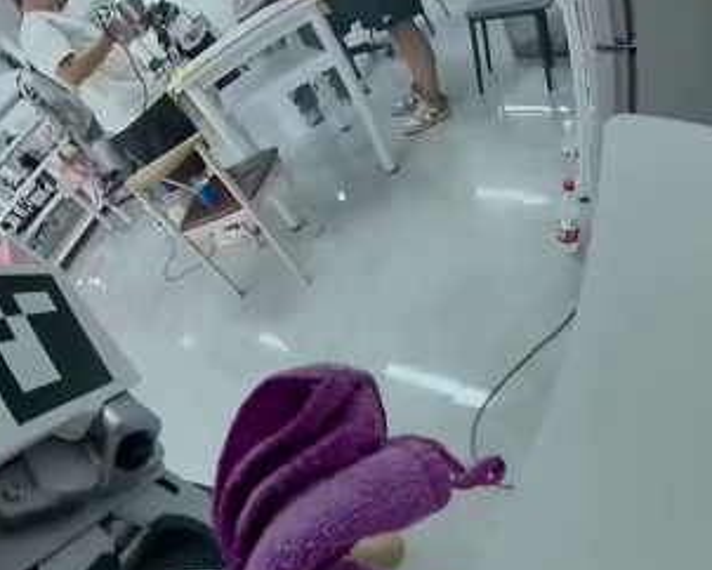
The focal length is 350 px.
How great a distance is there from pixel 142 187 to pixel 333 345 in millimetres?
839

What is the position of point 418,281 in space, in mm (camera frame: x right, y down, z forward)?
(213, -15, 1267)

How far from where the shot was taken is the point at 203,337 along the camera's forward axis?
1468 mm

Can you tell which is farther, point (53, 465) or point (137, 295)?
point (137, 295)

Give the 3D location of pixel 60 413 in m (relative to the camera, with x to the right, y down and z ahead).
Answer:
(-0.089, 0.034, 0.079)

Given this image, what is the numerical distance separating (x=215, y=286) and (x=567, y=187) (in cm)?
146.2

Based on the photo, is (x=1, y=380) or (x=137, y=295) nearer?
(x=1, y=380)

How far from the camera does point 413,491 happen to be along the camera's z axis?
0.074m

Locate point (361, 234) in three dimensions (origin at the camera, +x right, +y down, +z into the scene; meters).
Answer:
(0.026, -0.208, 1.528)

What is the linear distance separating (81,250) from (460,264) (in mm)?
3701

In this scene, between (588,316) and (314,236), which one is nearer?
(588,316)

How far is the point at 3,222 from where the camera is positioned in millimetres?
2614

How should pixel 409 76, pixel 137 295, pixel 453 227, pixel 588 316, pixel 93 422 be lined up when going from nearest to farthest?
pixel 93 422
pixel 588 316
pixel 453 227
pixel 137 295
pixel 409 76

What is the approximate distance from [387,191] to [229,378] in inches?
41.48

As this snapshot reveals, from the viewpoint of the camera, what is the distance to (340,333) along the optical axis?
48.45 inches

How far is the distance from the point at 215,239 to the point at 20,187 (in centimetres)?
271.9

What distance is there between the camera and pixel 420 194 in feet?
5.144

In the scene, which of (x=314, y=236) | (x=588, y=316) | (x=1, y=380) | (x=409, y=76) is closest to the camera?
(x=1, y=380)

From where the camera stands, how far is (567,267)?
111.5 cm

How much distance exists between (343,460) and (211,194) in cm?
135.5

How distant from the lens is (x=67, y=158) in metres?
2.646

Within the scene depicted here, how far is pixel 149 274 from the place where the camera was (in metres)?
2.080

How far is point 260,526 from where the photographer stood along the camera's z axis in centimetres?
7.2
